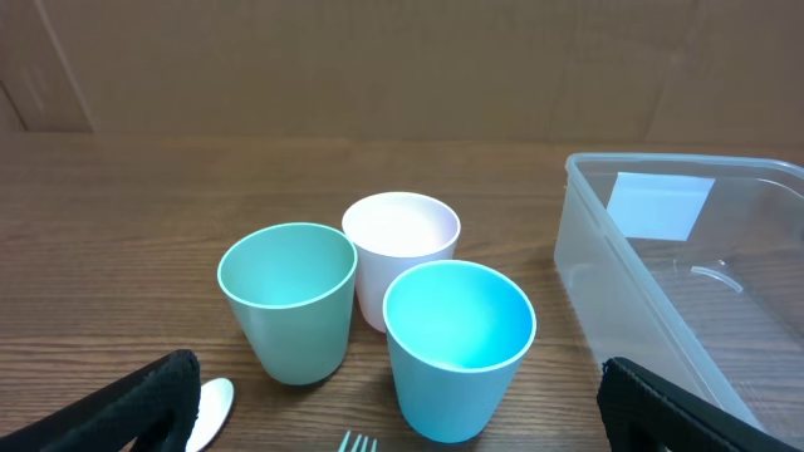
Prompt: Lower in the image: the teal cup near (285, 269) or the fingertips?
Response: the fingertips

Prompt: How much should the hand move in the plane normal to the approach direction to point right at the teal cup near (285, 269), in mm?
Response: left by 79 millimeters / down by 75 millimeters

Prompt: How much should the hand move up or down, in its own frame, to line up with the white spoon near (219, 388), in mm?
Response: down by 129 millimeters

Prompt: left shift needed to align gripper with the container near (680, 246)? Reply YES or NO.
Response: NO

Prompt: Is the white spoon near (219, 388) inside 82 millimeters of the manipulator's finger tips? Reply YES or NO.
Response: NO

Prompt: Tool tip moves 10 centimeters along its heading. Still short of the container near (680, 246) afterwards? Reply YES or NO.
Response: YES

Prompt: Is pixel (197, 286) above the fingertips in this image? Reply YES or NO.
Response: YES

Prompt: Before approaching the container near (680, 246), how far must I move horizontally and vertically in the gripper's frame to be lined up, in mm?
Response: right by 252 millimeters / down by 105 millimeters

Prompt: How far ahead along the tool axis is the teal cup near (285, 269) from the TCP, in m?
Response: 0.165 meters

